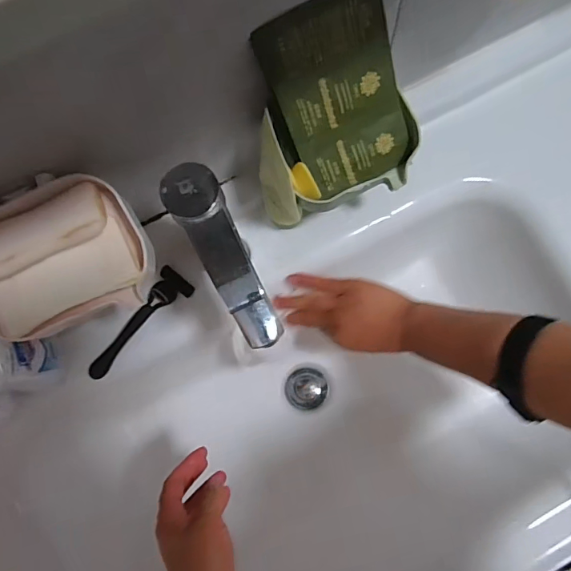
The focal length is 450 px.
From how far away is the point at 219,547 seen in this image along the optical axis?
35.0cm

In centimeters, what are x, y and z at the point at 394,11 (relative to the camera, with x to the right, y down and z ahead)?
(9.0, -22.4, 37.9)

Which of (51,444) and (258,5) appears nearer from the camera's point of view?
(258,5)

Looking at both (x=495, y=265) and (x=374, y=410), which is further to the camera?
(x=374, y=410)

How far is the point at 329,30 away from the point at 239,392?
43.2 cm

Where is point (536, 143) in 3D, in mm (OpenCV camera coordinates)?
(386, -217, 684)

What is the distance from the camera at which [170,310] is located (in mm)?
495

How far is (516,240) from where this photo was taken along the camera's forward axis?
0.51 meters

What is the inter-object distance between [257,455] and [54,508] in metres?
0.23

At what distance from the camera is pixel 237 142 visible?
443 mm

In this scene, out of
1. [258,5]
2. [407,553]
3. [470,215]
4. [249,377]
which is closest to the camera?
[258,5]

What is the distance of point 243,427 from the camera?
1.953 ft

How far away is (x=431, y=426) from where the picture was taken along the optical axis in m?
0.57

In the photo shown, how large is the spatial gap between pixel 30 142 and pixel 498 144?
2.231 ft

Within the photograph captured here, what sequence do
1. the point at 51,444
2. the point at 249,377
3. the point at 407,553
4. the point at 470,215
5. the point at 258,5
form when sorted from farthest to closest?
the point at 249,377 → the point at 470,215 → the point at 51,444 → the point at 407,553 → the point at 258,5

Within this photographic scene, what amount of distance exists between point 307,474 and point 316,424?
0.213 ft

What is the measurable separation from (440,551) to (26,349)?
0.44 m

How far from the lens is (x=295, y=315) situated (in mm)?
512

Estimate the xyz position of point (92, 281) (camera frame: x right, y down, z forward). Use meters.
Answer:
(-0.143, -0.002, 0.347)

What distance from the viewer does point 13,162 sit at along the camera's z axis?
0.34 m

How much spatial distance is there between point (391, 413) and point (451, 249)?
0.23m

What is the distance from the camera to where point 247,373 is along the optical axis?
610mm
